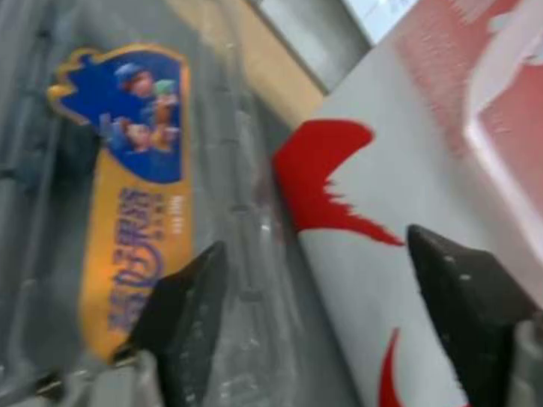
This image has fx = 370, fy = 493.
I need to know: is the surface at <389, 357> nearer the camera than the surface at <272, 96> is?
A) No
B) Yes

B) Yes

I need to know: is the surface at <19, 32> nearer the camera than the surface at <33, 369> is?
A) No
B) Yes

A) No

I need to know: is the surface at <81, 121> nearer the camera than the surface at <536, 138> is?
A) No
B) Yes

B) Yes

